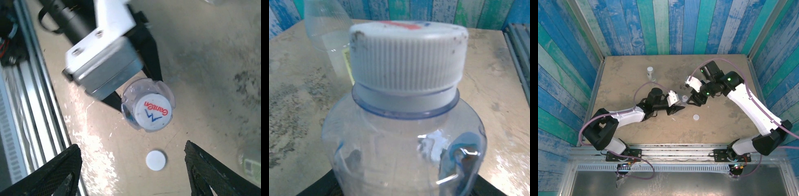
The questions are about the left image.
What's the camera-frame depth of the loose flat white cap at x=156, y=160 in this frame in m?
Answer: Depth: 0.319 metres.
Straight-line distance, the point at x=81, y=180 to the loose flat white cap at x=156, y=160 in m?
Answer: Roughly 0.164 metres.
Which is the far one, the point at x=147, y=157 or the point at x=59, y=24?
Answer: The point at x=147, y=157, I'd say.
